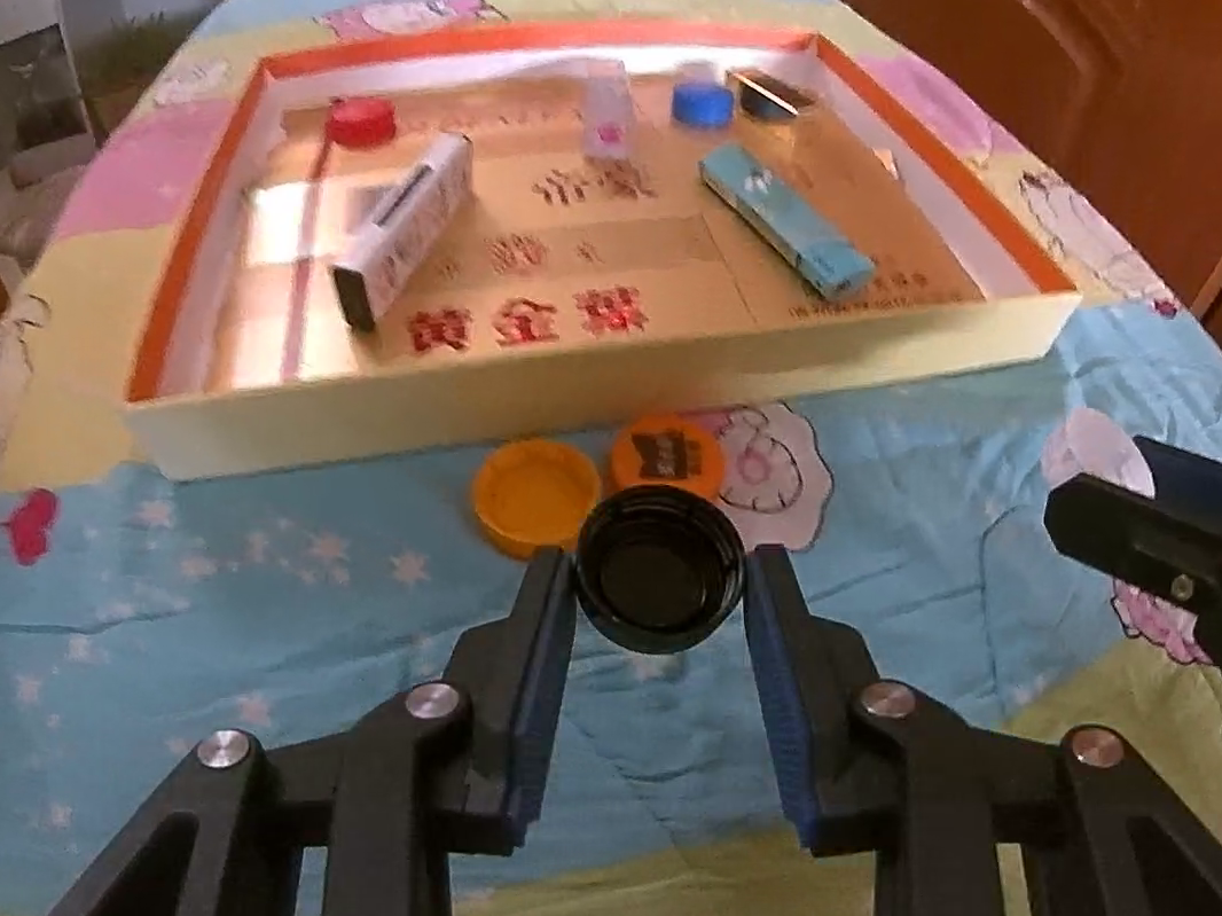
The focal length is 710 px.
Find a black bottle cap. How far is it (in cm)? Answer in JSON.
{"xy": [659, 563], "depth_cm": 12.4}
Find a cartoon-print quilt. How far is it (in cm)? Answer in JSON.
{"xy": [99, 615], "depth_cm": 13.0}
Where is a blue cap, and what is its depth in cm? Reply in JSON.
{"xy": [698, 102], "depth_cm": 31.1}
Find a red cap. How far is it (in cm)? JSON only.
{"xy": [367, 118], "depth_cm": 27.4}
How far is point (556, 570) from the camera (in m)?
0.111
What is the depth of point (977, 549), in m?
0.179
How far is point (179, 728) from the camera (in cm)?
11.8
